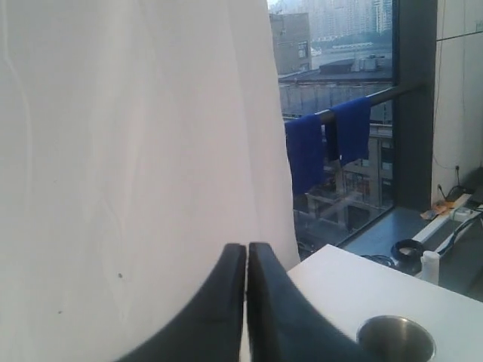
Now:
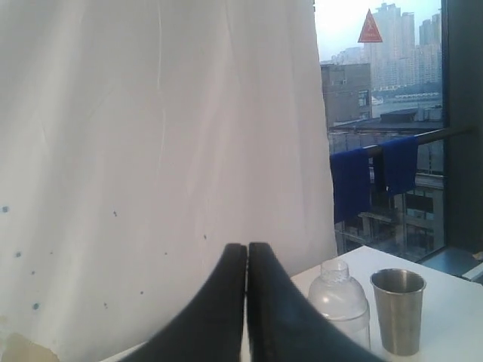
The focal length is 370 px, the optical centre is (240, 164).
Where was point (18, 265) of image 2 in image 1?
out of view
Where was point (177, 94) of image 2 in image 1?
[50, 71]
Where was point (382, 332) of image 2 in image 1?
out of view
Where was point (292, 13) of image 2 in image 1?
out of view
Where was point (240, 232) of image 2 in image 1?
[172, 258]
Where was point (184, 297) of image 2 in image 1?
[97, 360]
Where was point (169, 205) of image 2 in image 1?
[56, 243]
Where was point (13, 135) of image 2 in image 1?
out of view
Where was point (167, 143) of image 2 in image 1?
[42, 150]
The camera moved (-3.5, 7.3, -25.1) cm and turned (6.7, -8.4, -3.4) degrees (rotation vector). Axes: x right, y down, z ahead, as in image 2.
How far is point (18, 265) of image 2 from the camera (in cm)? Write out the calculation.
Match in image 1: out of view, so can't triangulate
Estimated depth ≈ 66.3 cm
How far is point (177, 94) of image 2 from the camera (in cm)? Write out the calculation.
Match in image 1: (50, 71)
Lens distortion: small
Corrected for the turn = (50, 71) rotated by (-6.7, 8.4, 3.4) degrees = (122, 111)
Disparity in x = 122 − 177 = -55 px
Pixels from centre = 122 − 240 = -118 px
Depth = (focal length × move right − pixels from centre × move ahead) / disparity = (370 × (-3.5) − (-118) × (-25.1)) / (-55) = (-1295 − 2961.8) / (-55) = -4256.8 / (-55) = 77.4 cm
